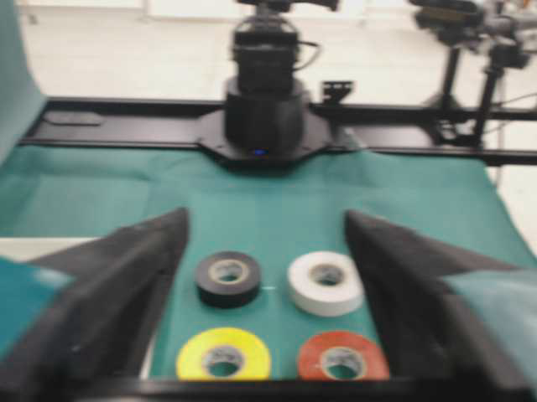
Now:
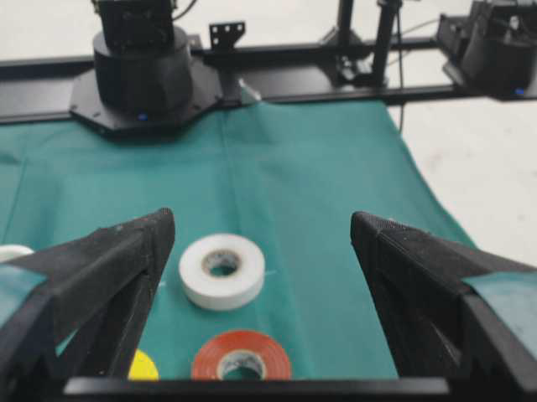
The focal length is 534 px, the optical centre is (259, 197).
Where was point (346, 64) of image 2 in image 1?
[446, 126]
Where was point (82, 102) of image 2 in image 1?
[208, 136]
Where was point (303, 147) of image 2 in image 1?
[402, 192]
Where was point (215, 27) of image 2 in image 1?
[327, 84]
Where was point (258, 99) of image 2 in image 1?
[362, 147]
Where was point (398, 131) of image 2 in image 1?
[494, 186]
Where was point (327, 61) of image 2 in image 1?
[428, 123]
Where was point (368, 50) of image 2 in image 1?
[468, 116]
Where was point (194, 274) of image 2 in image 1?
[301, 281]
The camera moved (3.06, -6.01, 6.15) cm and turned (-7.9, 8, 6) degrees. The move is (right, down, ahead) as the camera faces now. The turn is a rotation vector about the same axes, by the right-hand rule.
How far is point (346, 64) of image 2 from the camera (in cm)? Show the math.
Match in image 1: (446, 126)
Lens distortion: small
Without the rotation = (446, 126) rotated by (7.9, -8, -6) degrees = (358, 38)
Disparity in y = 38 - 64 = -26 px
Pixels from centre = 38 - 197 = -159 px
Depth = (focal length * move down - pixels from centre * move ahead) / disparity = (534 * (-6.01) - (-159) * 6.15) / (-26) = (-3209.34 - (-977.85)) / (-26) = -2231.49 / (-26) = 85.8 cm
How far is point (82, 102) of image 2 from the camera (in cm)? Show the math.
Match in image 1: (208, 136)
Lens distortion: small
Without the rotation = (208, 136) rotated by (7.9, -8, -6) degrees = (118, 67)
Disparity in x = 118 - 82 = 36 px
Pixels from centre = 118 - 259 = -141 px
Depth = (focal length * move right - pixels from centre * move ahead) / disparity = (534 * 3.06 - (-141) * 6.15) / 36 = (1634.04 - (-867.15)) / 36 = 2501.19 / 36 = 69.5 cm
